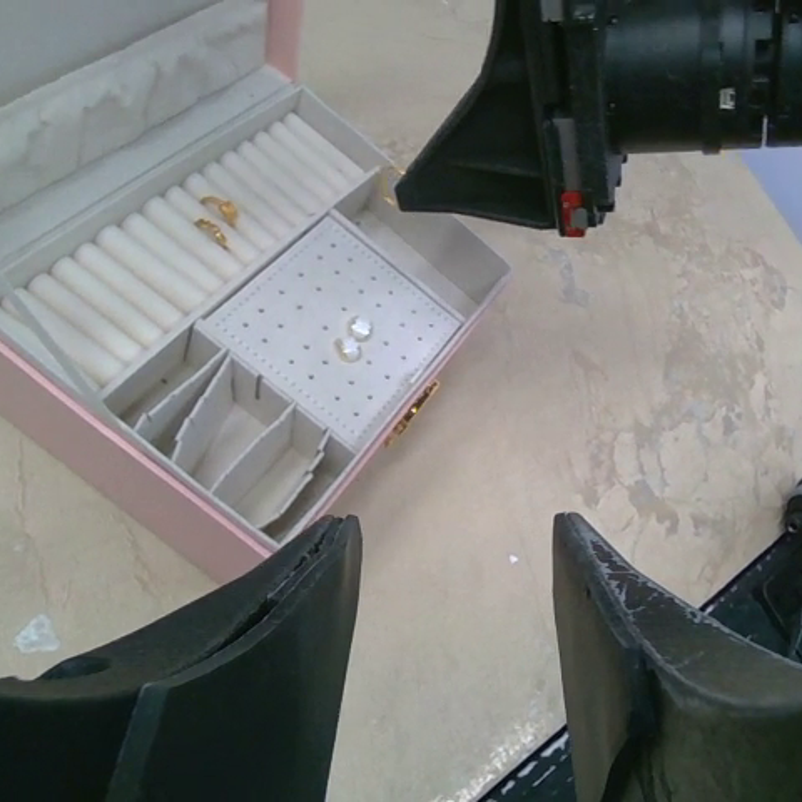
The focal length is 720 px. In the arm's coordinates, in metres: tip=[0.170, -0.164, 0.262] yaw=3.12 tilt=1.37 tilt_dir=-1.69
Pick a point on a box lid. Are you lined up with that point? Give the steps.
Box lid: at (10, 91)
Going straight down, the gripper lands at: (236, 690)
Offset right in the picture ≈ -0.143 m
Offset up in the picture ≈ 0.192 m
Picture right, in the arm's axes = (cos(yaw), sin(yaw)) = (cos(3.12), sin(3.12)) = (-1.000, 0.022)
Picture up, in the arm's axes = (-sin(yaw), cos(yaw)) = (-0.022, -1.000)
Move = offset right × picture right + offset up × picture up = -0.143 × (-1.000, 0.022) + 0.192 × (-0.022, -1.000) = (0.139, -0.195) m
Goal = tip + move = (0.170, -0.164) + (0.139, -0.195) = (0.309, -0.359) m
Length of the move = √(0.139² + (-0.195)²) = 0.239 m
Lined up (within 0.02 m)? 0.239 ≥ 0.02, so no
